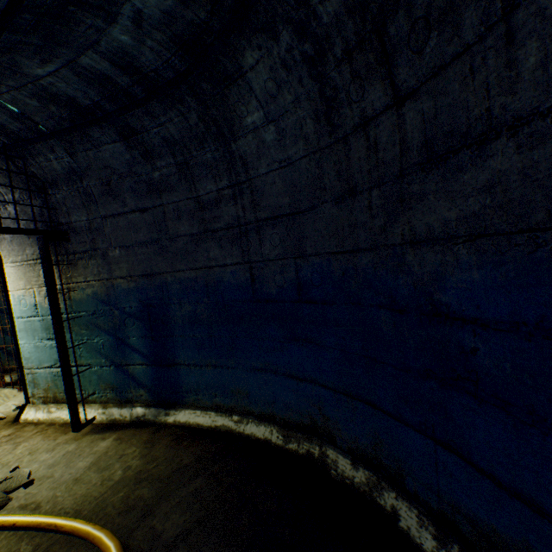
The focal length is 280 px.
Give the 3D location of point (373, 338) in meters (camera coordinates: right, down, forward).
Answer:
(0.59, 0.38, 1.66)

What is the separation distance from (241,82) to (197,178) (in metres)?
0.92

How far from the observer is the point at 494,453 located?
1.11 meters

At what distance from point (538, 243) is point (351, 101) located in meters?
1.13

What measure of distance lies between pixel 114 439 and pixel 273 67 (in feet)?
11.5

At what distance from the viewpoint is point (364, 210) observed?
158 cm

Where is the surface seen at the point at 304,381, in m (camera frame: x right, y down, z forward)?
(0.22, 0.84, 2.20)

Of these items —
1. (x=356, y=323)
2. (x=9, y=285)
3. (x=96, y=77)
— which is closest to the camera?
(x=356, y=323)

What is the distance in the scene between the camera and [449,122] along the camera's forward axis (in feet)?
3.59

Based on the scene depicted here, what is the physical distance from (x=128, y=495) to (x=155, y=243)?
212 cm

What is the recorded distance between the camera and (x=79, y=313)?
3164 millimetres

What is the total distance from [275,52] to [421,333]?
69.8 inches

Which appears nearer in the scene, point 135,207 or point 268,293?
point 268,293

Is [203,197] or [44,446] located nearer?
[203,197]

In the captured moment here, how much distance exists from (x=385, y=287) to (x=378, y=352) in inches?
16.1

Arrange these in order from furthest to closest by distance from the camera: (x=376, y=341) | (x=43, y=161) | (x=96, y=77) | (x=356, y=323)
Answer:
(x=43, y=161), (x=96, y=77), (x=356, y=323), (x=376, y=341)

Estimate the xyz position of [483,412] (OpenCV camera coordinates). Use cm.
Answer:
(85, 56, 113)

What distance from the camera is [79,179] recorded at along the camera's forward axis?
285 cm

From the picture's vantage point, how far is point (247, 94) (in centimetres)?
191

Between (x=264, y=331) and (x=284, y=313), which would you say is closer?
(x=284, y=313)

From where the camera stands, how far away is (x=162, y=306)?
291 cm

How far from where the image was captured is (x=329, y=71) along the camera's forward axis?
1518mm

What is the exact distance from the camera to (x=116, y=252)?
2.98 meters
